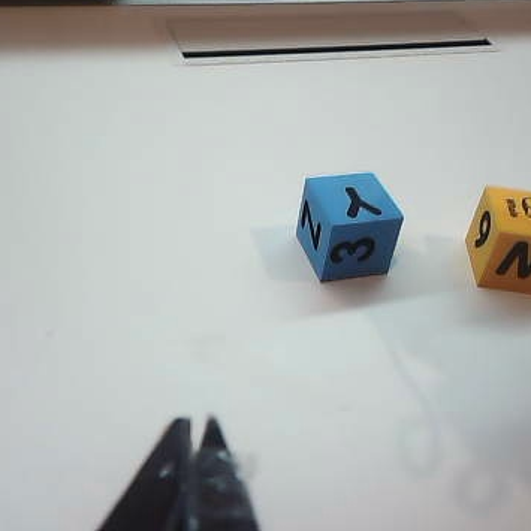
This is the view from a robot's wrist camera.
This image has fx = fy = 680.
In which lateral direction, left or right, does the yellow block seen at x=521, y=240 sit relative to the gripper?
Right.
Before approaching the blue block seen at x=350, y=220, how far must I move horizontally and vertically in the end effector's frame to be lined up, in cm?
Right by 6.1 cm and down by 15.0 cm.
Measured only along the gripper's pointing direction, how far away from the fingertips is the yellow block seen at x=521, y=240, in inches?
Around 11.6 in.
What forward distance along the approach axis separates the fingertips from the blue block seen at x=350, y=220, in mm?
Around 290 mm.
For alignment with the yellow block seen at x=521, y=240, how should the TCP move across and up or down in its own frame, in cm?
Right by 17.1 cm and down by 16.7 cm.
